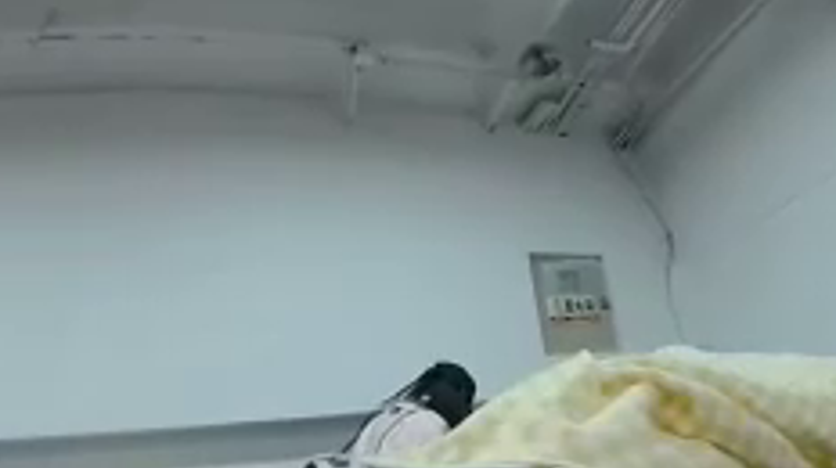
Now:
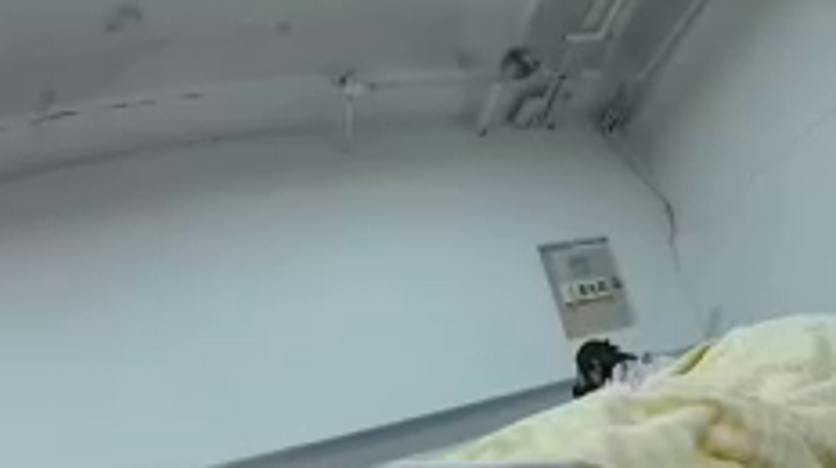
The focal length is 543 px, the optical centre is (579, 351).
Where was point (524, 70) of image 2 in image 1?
[544, 68]
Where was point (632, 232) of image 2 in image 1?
[628, 254]
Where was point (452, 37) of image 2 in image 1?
[474, 23]
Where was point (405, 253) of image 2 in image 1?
[390, 238]
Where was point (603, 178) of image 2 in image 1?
[607, 195]
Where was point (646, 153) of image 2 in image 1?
[655, 176]
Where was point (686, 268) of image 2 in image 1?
[678, 299]
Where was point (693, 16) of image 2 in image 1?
[725, 42]
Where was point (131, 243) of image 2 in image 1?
[108, 181]
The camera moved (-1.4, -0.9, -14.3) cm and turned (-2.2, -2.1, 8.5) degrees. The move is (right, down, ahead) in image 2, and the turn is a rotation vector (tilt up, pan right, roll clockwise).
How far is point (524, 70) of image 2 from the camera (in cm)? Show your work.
Match in image 1: (544, 68)
Lens distortion: too large to triangulate
Depth by eye ≈ 241.2 cm
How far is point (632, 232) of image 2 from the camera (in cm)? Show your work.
Match in image 1: (628, 254)
Lens distortion: small
Corrected for the turn = (628, 254) rotated by (2.2, 2.1, -8.5) degrees = (632, 224)
Disparity in y = 224 - 232 = -8 px, too small to triangulate
Depth by eye ≈ 324.4 cm
